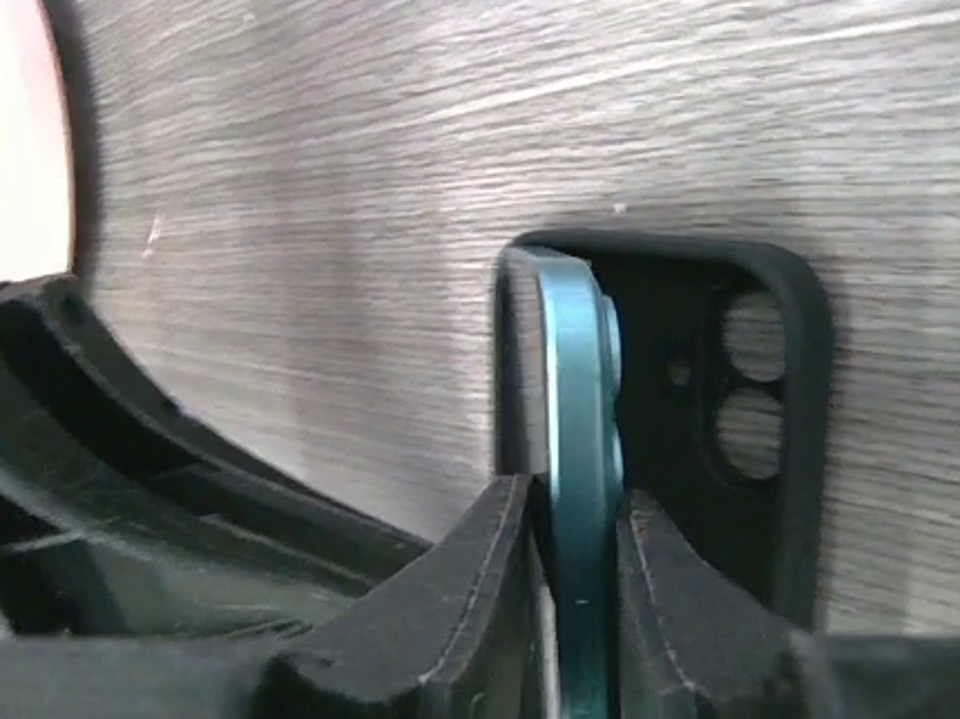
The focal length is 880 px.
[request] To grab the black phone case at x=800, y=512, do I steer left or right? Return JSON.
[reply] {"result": "right"}
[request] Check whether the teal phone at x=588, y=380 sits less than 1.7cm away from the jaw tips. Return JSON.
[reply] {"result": false}
